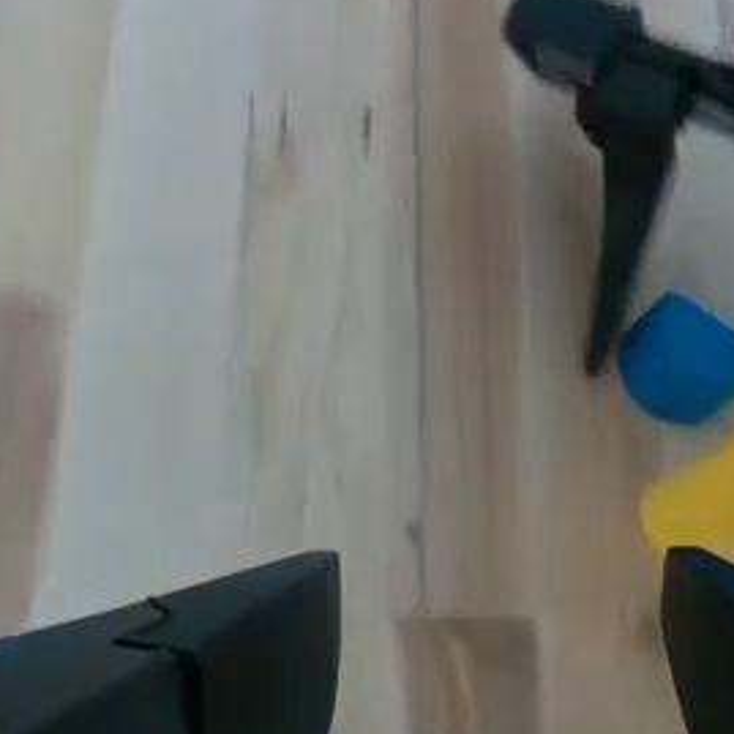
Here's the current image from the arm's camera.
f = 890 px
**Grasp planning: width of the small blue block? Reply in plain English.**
1.4 inches, roughly.

